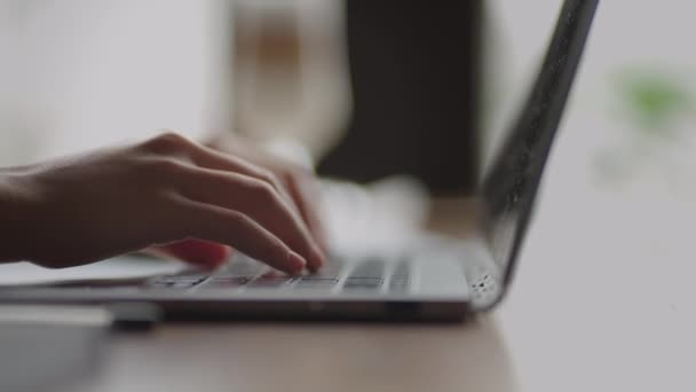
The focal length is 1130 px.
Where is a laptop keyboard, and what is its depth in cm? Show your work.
Location: (277, 280)
Edges: (147, 282), (410, 275)
Apparent span = √((410 − 147)² + (282 − 275)²) = 263 px
Real span ≈ 11.5 cm
Depth = focal length × real span / apparent span = 1130 × 11.5 / 263 = 49.4 cm
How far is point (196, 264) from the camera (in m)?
0.55
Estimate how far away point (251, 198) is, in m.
0.47
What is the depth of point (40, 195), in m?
0.44
